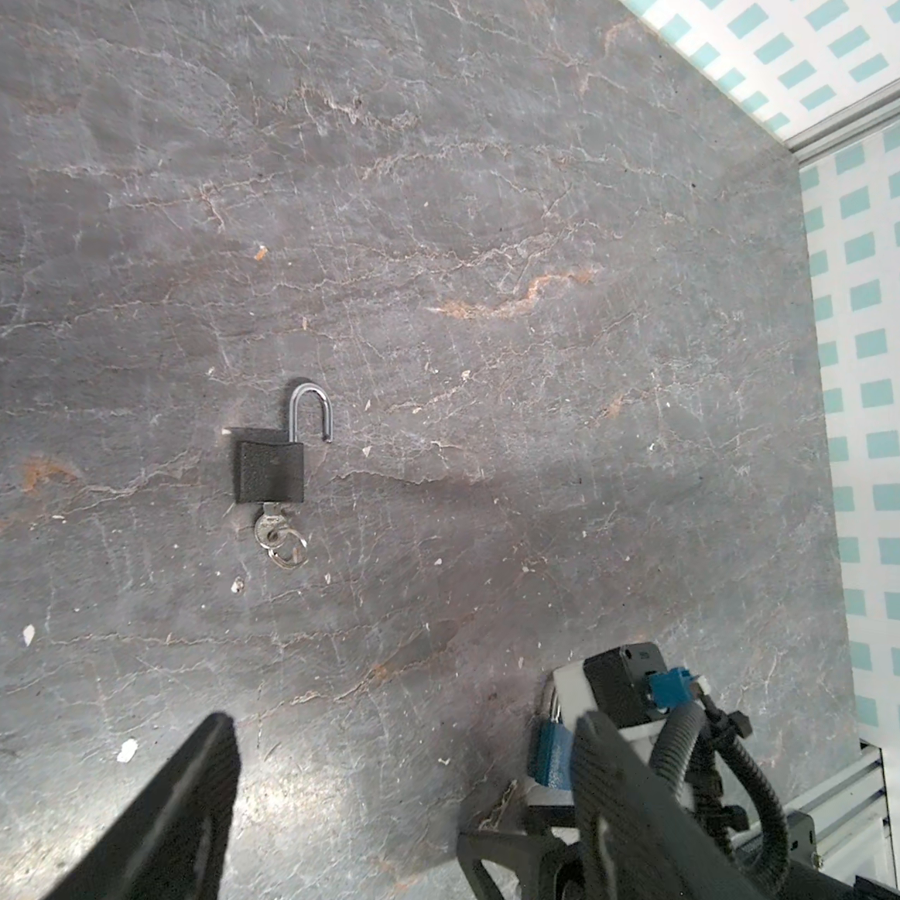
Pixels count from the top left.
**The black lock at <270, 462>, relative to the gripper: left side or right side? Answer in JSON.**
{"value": "left"}

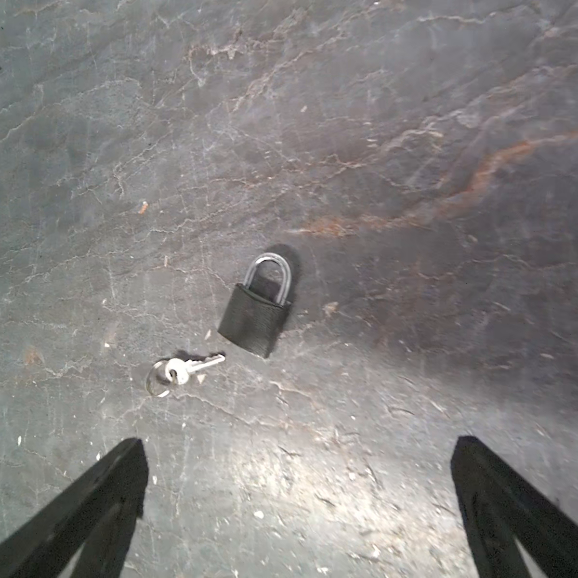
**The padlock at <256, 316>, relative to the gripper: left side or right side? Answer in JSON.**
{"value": "left"}

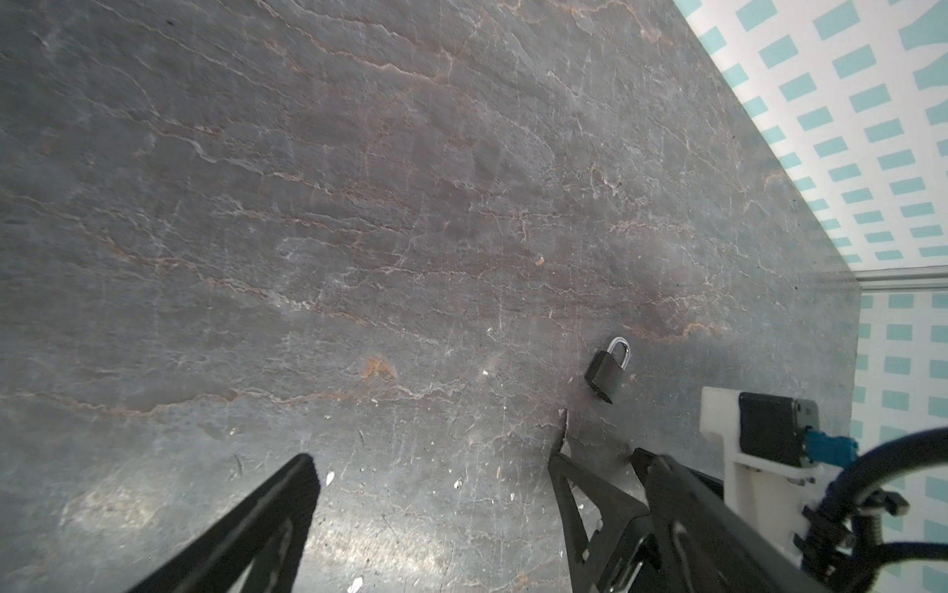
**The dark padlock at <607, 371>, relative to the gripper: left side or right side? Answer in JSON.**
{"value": "right"}

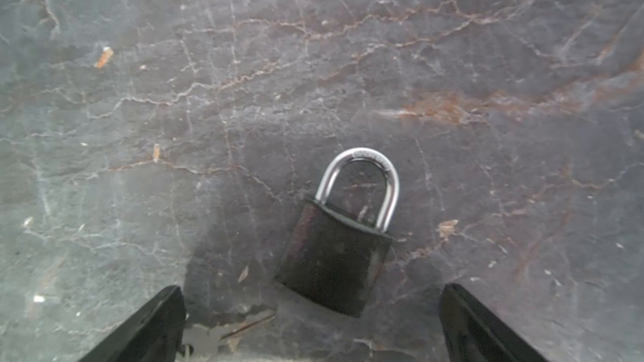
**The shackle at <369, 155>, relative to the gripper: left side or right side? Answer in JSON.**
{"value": "right"}

